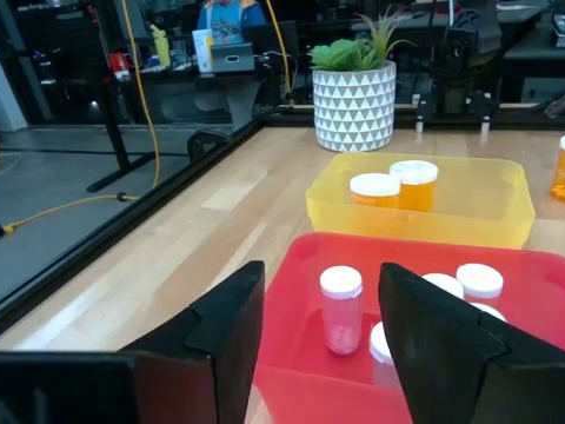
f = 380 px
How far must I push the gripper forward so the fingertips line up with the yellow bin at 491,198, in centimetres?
27.6 centimetres.
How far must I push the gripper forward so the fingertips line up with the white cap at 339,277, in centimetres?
12.2 centimetres.
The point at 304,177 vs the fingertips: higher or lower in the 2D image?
Higher.
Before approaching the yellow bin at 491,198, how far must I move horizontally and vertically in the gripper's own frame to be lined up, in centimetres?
Right 19.6 centimetres / down 6.1 centimetres.
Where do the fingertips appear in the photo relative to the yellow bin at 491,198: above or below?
Below.
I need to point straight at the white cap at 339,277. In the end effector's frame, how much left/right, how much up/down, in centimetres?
Right 2.2 centimetres / down 6.6 centimetres.
